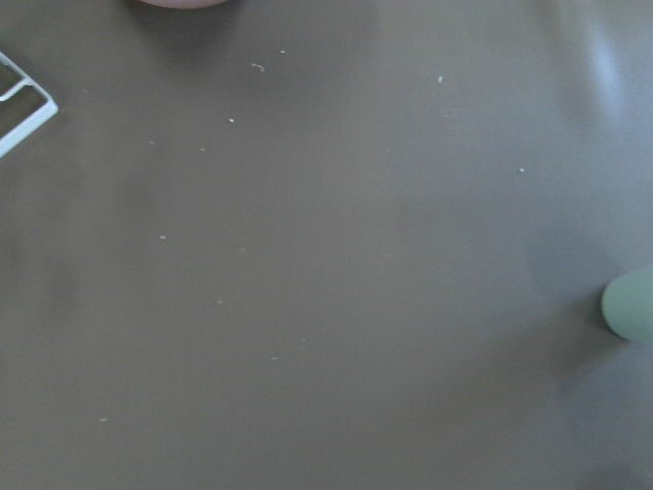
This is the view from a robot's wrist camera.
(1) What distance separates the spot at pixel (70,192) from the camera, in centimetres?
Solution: 33 cm
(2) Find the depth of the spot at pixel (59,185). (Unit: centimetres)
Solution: 33 cm
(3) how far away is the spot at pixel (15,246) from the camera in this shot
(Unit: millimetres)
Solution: 320 mm
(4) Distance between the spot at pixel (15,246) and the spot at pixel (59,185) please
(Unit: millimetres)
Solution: 50 mm
